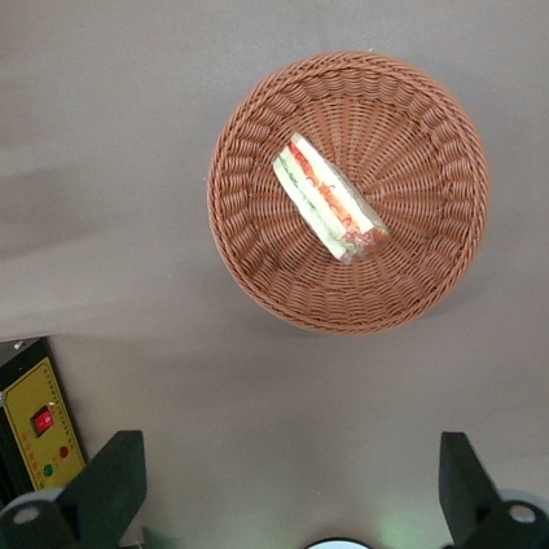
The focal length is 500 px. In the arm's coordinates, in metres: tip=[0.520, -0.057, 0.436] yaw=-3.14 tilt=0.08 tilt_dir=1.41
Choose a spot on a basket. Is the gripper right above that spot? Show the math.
Basket: at (374, 115)
Spot straight below the gripper: (326, 231)
Error right in the image ~ 0.054 m
Error up in the image ~ 0.127 m
Image right, in the arm's axes = (cos(yaw), sin(yaw)) = (cos(-3.14), sin(-3.14)) = (-1.000, -0.002)
Image up, in the arm's axes = (-sin(yaw), cos(yaw)) = (0.002, -1.000)
Move = error right * image right + error up * image up = 0.054 * (-1.000, -0.002) + 0.127 * (0.002, -1.000) = (-0.054, -0.127) m
Target = tip + move = (0.520, -0.057) + (-0.054, -0.127) = (0.466, -0.184) m
Length of the move = sqrt((-0.054)**2 + (-0.127)**2) = 0.138 m
Lined up (within 0.02 m)? 0.138 >= 0.02, so no
